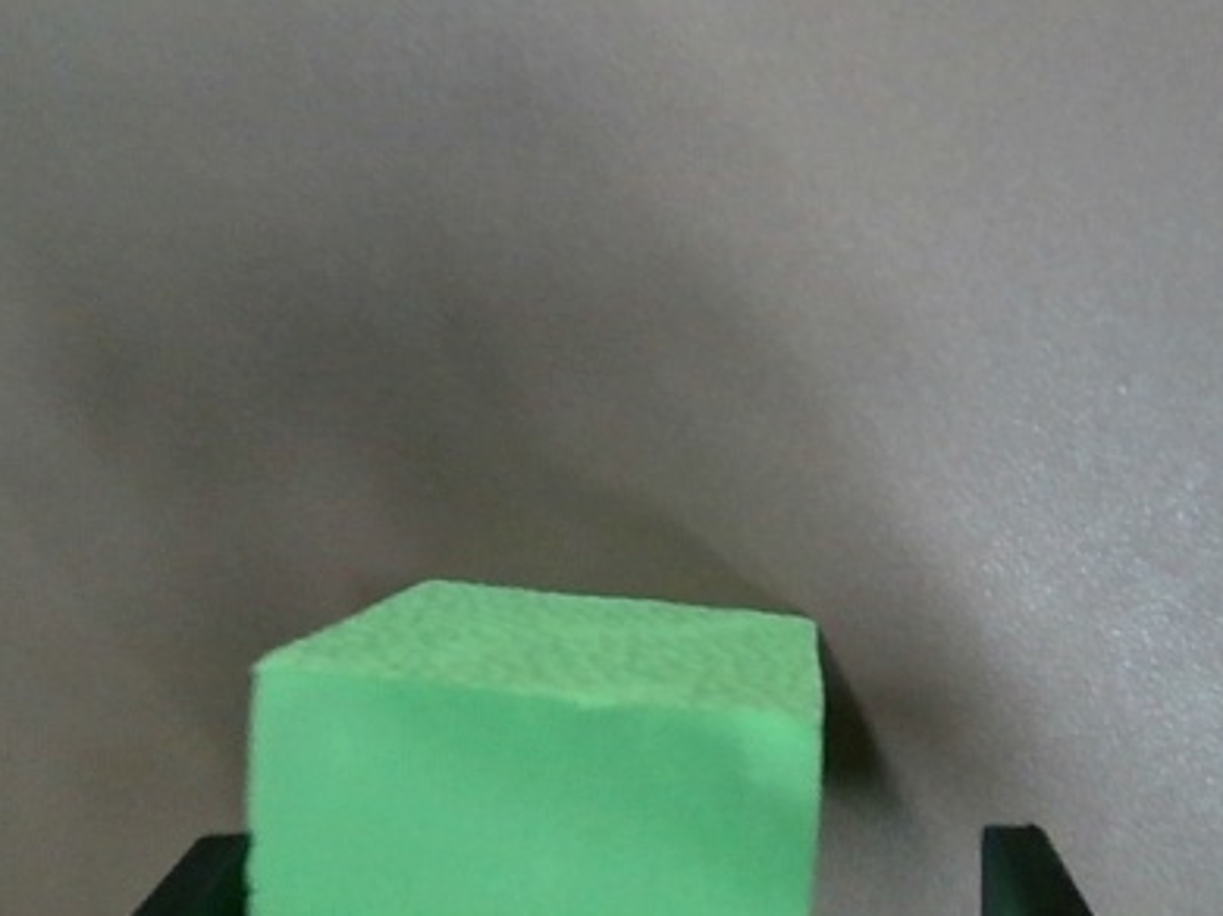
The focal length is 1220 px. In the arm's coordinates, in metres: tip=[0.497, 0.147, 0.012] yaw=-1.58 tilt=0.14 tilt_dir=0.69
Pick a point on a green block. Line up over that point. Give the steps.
Green block: pixel (534, 804)
Going straight down, the gripper lands at: (626, 845)
Gap right in the image ~ -0.003 m
Gap up in the image ~ 0.019 m
Image right, in the arm's axes = (cos(yaw), sin(yaw)) = (cos(-1.58), sin(-1.58)) = (-0.009, -1.000)
Image up, in the arm's axes = (-sin(yaw), cos(yaw)) = (1.000, -0.009)
Move = gap right * image right + gap up * image up = -0.003 * (-0.009, -1.000) + 0.019 * (1.000, -0.009) = (0.019, 0.003) m
New position = tip + move = (0.497, 0.147) + (0.019, 0.003) = (0.516, 0.150) m
Length of the move = sqrt(0.019**2 + 0.003**2) = 0.019 m
Lined up to begin with (within 0.02 m)? 0.019 < 0.02, so yes
